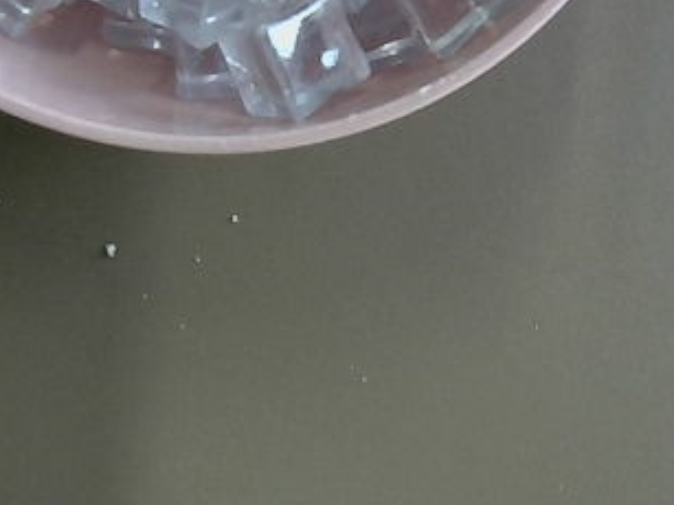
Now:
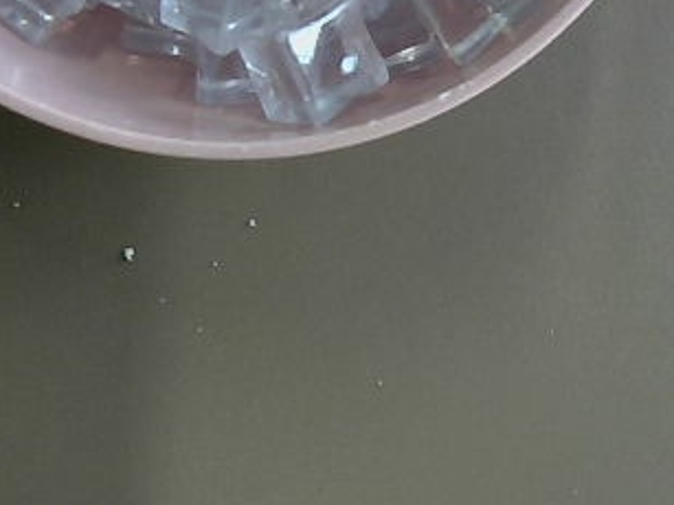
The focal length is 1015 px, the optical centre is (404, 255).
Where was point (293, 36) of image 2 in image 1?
[272, 29]
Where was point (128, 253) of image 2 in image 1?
[110, 249]
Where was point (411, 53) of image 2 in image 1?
[393, 47]
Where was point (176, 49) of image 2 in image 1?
[157, 43]
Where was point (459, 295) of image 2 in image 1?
[444, 291]
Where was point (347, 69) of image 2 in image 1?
[328, 63]
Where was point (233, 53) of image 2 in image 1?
[213, 47]
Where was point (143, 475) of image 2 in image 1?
[126, 473]
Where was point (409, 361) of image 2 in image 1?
[393, 357]
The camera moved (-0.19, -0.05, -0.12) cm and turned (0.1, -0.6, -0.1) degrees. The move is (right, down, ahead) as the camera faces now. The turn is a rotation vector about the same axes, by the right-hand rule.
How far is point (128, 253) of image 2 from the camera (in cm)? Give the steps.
Same point in image 1: (110, 249)
Lens distortion: small
Without the rotation = (110, 249) rotated by (-0.1, 0.6, 0.1) degrees = (121, 250)
Parallax in x = 121 - 128 = -7 px, too small to triangulate
Depth ~ 30.2 cm
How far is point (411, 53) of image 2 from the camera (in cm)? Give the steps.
Same point in image 1: (393, 47)
Lens distortion: small
Without the rotation = (393, 47) rotated by (-0.1, 0.6, 0.1) degrees = (404, 49)
Parallax in x = 404 - 411 = -7 px, too small to triangulate
Depth ~ 23.4 cm
